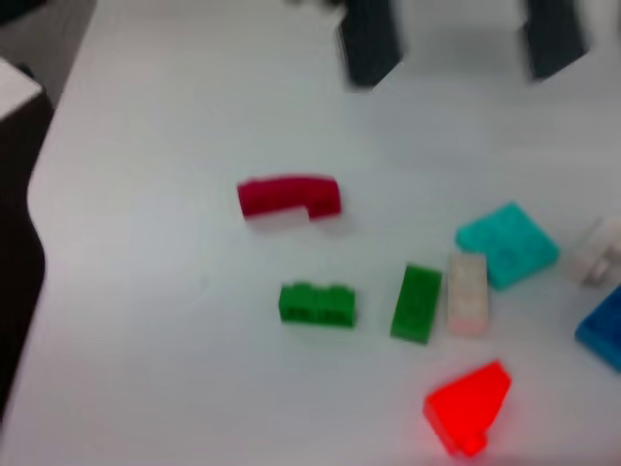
Tell me the distance from the viewpoint to the red wedge seen at 468,409.
8.4in

Need depth of the point at 35,342 from the camera.
10.0in

From the camera's point of view, is the point at 254,328 more than 6in away?
yes

Which object lies further away from the lens, the point at 294,85 or the point at 321,349?
the point at 294,85

Between the point at 342,410 and the point at 302,169, which is further from where the shot was taken?
the point at 302,169

Now find how far the red wedge seen at 468,409 is from the point at 35,342.
7.1in

